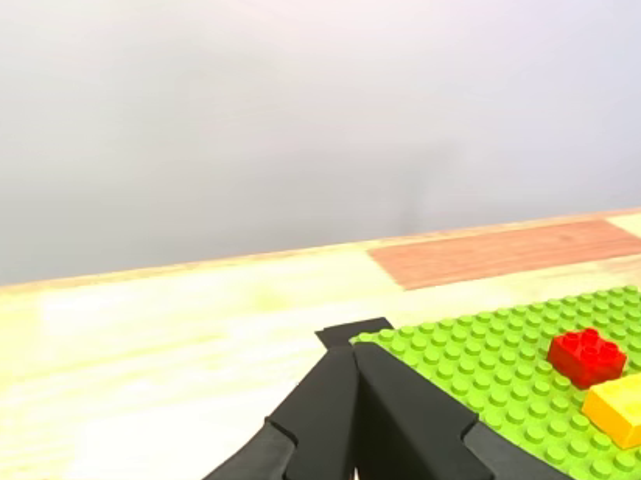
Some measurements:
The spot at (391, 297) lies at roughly 47.1 centimetres from the camera.
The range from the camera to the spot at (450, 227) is 128.5 centimetres.
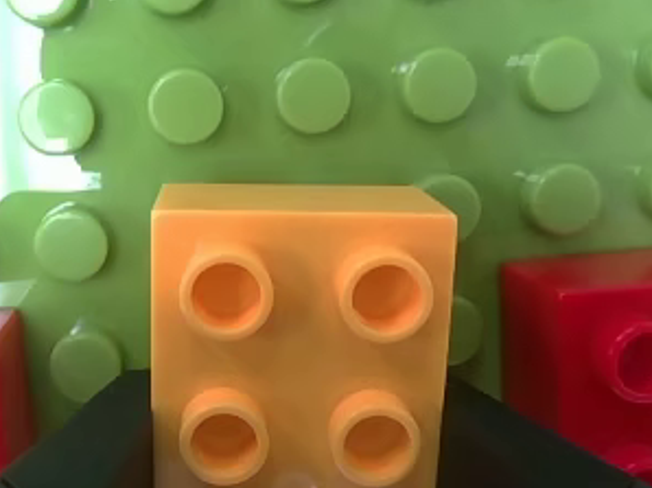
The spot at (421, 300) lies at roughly 9.3 centimetres from the camera.
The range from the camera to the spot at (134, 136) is 10.9 centimetres.
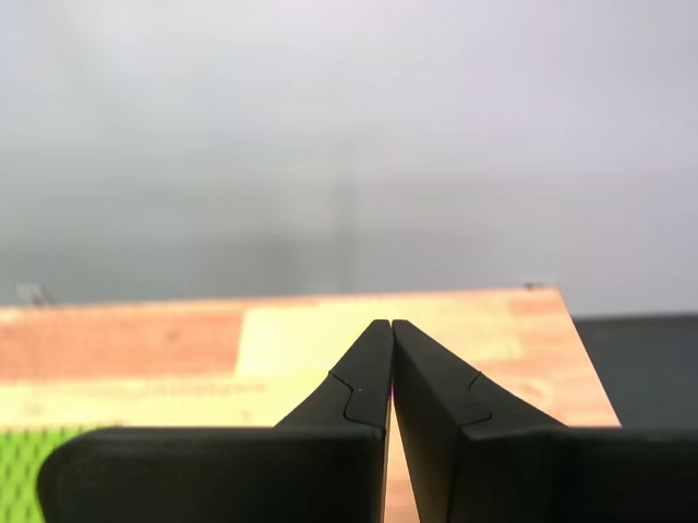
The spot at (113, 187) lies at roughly 100.2 centimetres from the camera.
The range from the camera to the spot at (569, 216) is 109.7 centimetres.
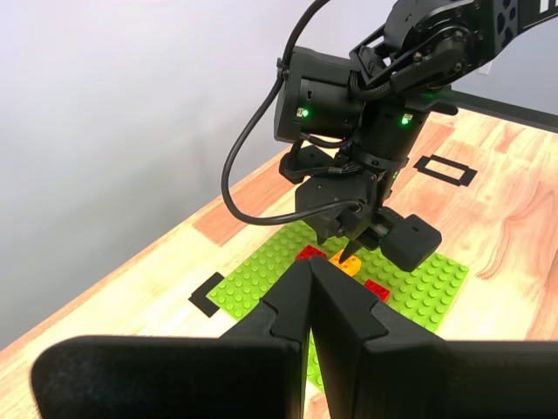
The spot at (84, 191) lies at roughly 96.2 centimetres from the camera.
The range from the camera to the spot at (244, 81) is 124.9 centimetres.
